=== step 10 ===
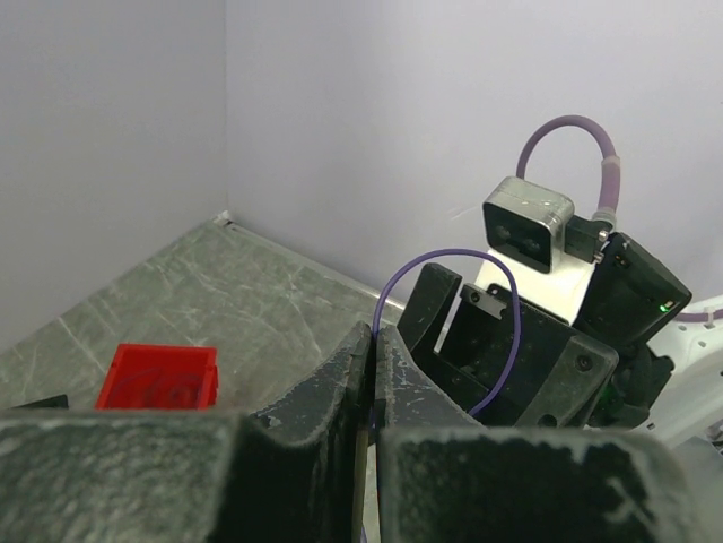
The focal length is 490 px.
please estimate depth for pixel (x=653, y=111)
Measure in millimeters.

585 mm.

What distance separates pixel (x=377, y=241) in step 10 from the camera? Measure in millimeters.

895 mm.

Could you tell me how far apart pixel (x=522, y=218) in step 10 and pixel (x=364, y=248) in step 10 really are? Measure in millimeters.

683 mm.

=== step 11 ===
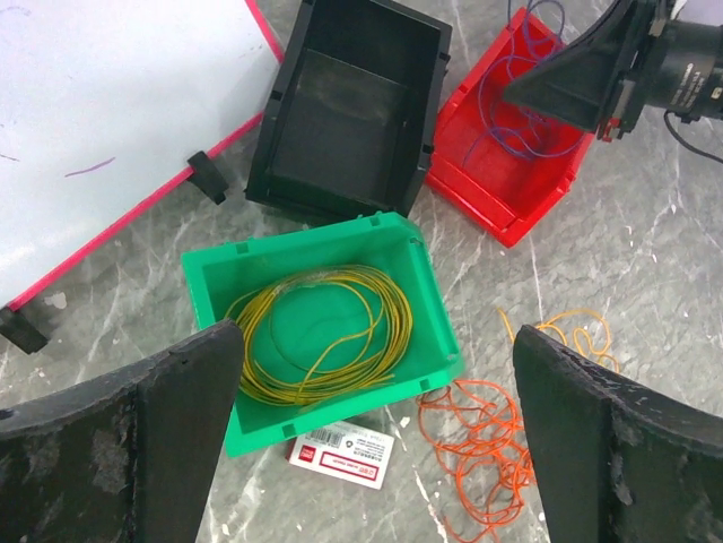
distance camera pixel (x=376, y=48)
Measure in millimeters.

428 mm.

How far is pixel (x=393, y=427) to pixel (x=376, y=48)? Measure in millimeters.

321 mm.

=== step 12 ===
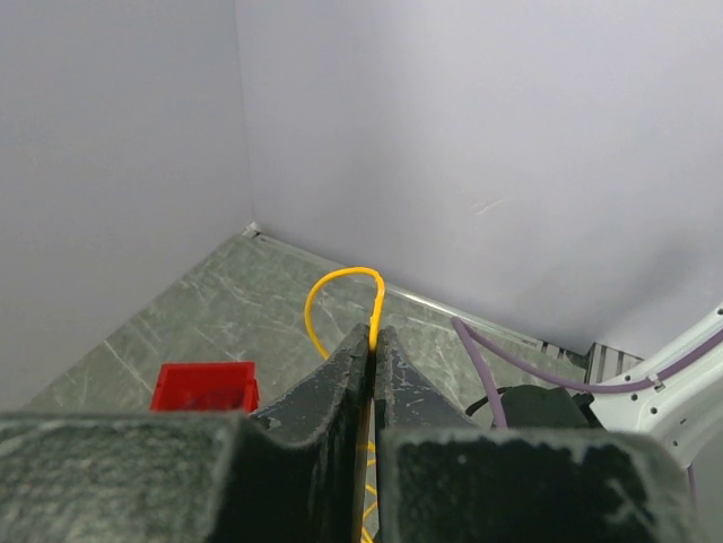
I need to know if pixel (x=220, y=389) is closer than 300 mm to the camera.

No.

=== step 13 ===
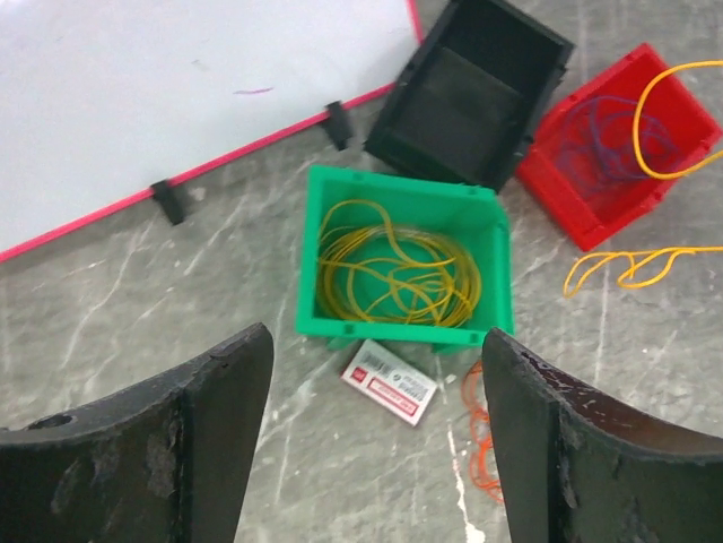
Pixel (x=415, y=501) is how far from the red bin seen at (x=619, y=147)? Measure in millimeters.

408 mm.

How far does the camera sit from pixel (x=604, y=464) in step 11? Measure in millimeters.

81 mm.

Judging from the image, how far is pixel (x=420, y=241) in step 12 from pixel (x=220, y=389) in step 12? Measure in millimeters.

417 mm.

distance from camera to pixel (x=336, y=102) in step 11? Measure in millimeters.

441 mm.

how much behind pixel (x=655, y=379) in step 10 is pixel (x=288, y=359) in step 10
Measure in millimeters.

418 mm.

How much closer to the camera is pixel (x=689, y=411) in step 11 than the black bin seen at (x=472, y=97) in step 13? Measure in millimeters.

412 mm.

